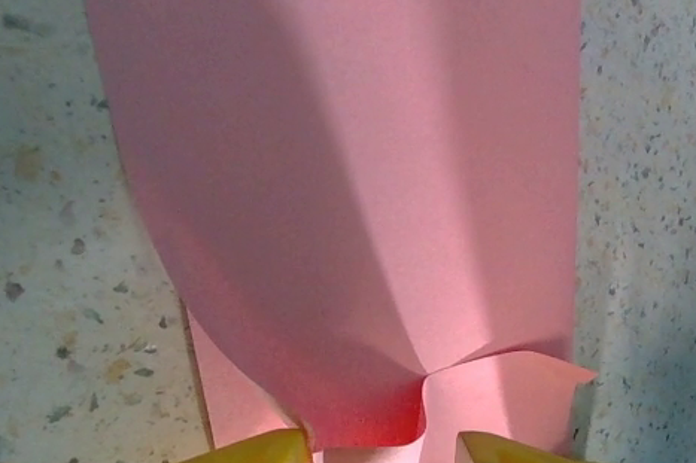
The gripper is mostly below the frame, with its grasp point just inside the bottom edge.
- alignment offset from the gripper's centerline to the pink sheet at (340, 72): left: 8 millimeters / up: 54 millimeters
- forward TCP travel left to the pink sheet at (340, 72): 36 millimeters
